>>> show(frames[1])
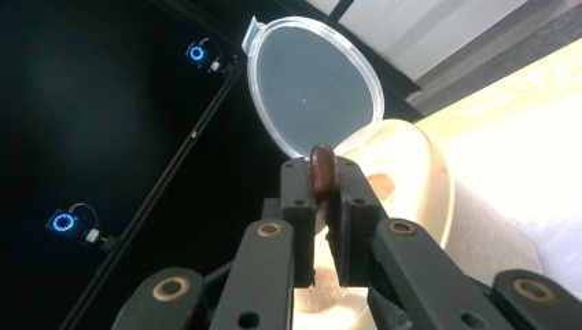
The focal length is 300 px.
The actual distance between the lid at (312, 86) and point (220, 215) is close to 3.5ft.
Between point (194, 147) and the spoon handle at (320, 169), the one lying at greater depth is point (194, 147).
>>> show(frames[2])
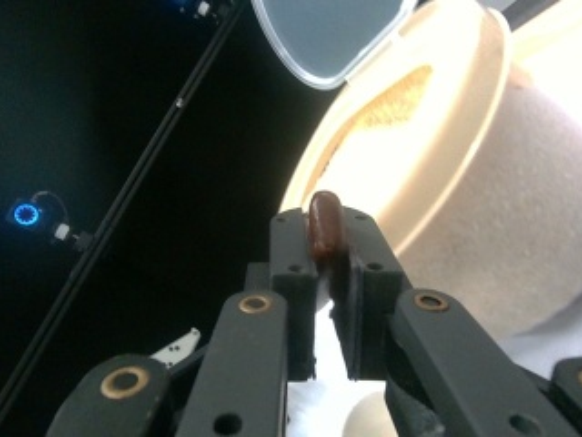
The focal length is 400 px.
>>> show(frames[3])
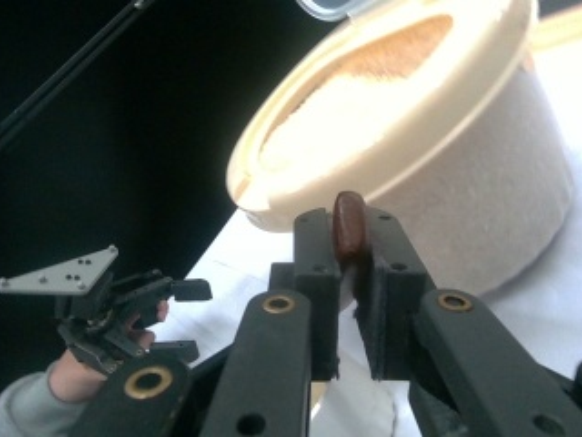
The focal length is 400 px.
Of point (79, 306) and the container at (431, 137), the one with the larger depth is point (79, 306).
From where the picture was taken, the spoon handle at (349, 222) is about 0.3ft away.
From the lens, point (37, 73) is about 3.3ft away.
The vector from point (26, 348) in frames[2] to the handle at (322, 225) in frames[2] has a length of 4.0ft.
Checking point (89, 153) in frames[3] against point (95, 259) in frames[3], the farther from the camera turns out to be point (89, 153) in frames[3].
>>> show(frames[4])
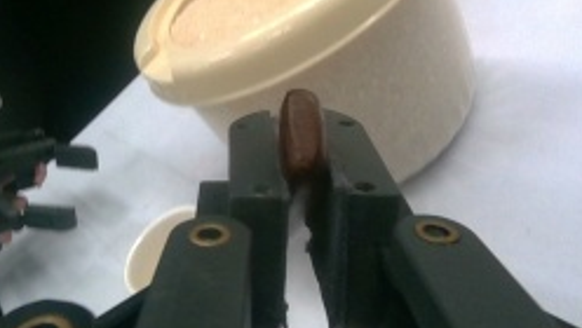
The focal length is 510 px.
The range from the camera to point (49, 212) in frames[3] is 3.4ft.
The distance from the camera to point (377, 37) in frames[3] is 0.8ft.
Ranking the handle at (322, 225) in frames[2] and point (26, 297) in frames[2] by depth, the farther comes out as point (26, 297) in frames[2].
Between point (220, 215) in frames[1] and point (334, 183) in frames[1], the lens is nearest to point (334, 183) in frames[1].
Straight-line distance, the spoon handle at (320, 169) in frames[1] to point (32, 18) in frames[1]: 4.9ft.
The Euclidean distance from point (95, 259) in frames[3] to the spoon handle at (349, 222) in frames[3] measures 1.2ft.
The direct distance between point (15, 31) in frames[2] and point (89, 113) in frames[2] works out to 0.9ft.
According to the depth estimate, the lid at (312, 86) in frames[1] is 0.8ft from the camera.
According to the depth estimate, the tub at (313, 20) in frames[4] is 0.7ft from the camera.
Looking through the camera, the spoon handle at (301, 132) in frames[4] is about 0.3ft away.
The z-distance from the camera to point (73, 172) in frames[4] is 1.9ft.
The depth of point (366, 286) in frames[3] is 0.3ft.
